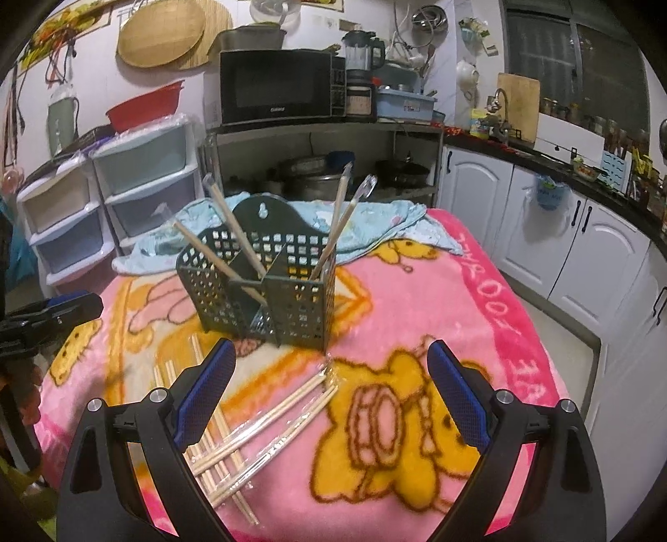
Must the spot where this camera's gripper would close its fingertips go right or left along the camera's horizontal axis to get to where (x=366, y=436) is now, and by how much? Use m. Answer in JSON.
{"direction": "right", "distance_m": 0.033}

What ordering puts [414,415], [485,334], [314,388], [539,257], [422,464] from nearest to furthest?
1. [422,464]
2. [414,415]
3. [314,388]
4. [485,334]
5. [539,257]

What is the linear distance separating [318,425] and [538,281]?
1.346m

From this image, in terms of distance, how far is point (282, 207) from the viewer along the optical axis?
0.276 meters

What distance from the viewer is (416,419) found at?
0.218 meters

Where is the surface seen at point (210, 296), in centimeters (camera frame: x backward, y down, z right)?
(-27.5, 2.6, -14.0)

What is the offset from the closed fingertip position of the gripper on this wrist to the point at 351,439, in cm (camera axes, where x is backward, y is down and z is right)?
(-7.7, 12.1, 1.8)

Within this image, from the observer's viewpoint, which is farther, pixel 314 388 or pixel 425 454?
pixel 314 388

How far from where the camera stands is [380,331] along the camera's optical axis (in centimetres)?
31.8

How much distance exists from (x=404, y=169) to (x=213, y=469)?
144.0cm

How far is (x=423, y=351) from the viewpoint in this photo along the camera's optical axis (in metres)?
0.287

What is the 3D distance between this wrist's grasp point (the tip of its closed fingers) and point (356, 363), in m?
0.168

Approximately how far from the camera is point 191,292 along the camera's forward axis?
27.8 cm

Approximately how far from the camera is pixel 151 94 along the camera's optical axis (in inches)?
18.21

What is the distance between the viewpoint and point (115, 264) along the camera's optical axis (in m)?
0.415

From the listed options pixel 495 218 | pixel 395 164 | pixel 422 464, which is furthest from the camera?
pixel 395 164

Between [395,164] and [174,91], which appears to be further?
[395,164]

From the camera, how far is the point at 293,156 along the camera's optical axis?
1.167 meters

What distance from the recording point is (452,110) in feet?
4.161

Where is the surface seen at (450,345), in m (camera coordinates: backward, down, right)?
(-0.289, 0.090, 0.150)

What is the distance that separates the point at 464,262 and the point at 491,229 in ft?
3.183

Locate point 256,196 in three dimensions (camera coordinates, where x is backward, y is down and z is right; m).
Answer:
(-0.273, -0.088, -0.084)

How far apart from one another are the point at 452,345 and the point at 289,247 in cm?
23.7

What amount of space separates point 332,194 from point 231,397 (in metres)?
0.873

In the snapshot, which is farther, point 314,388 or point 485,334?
point 485,334

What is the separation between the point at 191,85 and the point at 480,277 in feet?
3.923

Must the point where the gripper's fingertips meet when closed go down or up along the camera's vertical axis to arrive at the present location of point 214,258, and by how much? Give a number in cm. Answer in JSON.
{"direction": "up", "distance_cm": 5.2}
